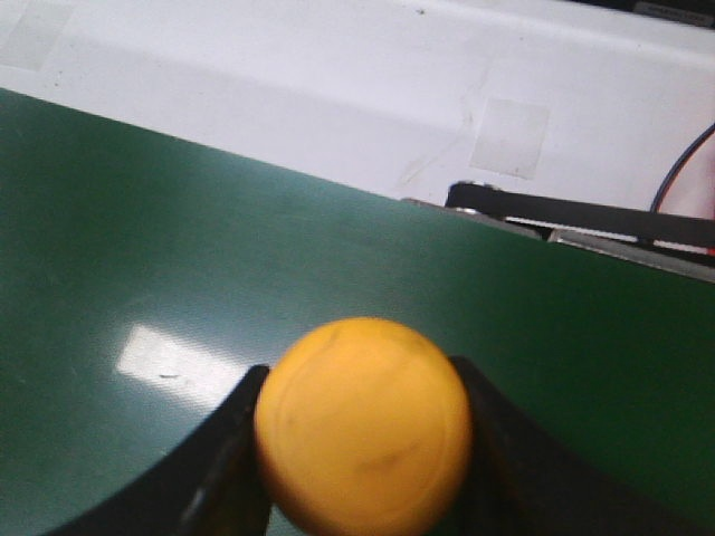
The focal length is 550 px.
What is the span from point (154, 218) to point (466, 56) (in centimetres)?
18.3

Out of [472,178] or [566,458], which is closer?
[566,458]

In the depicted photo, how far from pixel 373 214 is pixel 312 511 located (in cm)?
11.1

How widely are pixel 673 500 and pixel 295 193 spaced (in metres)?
0.142

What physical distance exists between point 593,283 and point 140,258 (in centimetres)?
14.6

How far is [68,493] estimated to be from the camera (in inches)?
6.43

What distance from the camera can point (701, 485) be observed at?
14.8cm

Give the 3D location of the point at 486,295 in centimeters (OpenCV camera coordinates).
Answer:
(4.1, 1.2, 17.0)

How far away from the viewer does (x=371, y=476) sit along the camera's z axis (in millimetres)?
86

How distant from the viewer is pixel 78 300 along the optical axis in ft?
0.600

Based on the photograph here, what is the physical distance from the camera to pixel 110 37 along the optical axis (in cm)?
31.2

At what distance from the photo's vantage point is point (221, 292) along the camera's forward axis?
7.06 inches

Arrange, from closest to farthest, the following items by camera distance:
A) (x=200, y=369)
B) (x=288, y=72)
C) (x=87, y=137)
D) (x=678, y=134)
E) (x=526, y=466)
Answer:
(x=526, y=466), (x=200, y=369), (x=87, y=137), (x=678, y=134), (x=288, y=72)

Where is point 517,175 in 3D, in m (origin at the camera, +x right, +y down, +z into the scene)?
(0.077, -0.038, 0.261)

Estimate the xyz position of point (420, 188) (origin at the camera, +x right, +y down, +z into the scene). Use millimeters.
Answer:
(32, -32, 263)

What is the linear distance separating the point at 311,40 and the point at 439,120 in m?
0.085

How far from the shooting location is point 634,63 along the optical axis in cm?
27.6

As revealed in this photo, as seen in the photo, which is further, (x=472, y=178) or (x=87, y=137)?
(x=472, y=178)

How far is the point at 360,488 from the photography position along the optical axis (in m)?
0.085

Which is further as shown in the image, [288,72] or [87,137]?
[288,72]

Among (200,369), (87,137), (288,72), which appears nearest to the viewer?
(200,369)

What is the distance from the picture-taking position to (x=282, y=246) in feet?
0.598

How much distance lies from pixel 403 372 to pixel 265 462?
27mm
